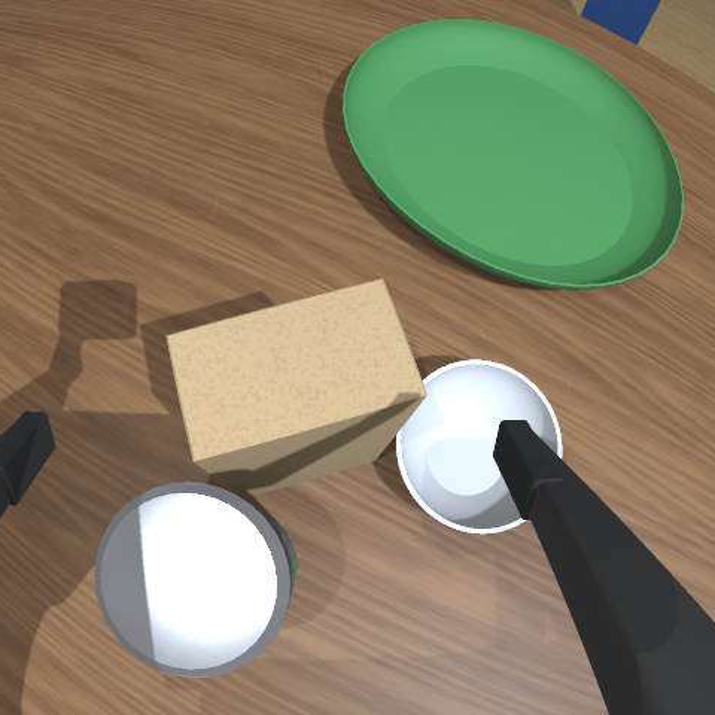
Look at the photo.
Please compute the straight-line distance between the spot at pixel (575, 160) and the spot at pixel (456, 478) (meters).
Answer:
0.277
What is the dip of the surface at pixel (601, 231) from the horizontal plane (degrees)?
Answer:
0
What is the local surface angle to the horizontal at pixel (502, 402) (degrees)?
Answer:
48
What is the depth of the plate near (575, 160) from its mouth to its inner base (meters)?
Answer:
0.031
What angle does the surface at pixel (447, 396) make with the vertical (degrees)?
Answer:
43
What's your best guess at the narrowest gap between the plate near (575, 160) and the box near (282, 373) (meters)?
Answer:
0.098
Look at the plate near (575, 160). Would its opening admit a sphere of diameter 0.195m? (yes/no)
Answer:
Yes.
